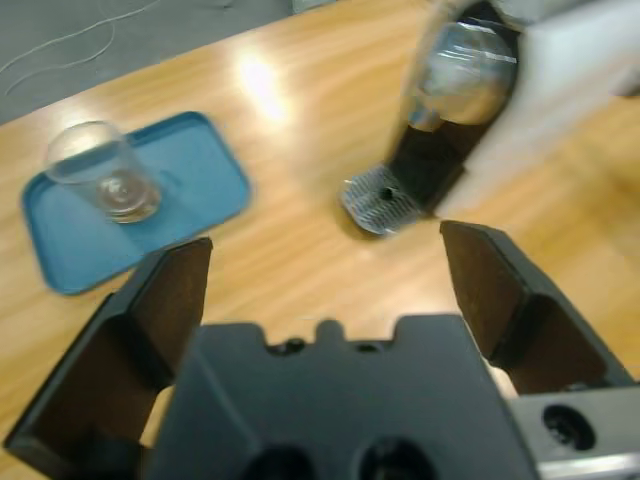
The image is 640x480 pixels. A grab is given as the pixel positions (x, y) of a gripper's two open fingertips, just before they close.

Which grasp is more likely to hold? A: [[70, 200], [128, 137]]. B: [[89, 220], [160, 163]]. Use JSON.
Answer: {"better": "A", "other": "slips"}

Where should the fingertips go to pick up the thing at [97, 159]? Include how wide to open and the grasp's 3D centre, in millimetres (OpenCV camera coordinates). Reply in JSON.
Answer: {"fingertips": [[64, 197], [139, 142]], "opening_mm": 90, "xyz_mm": [-227, -92, 299]}

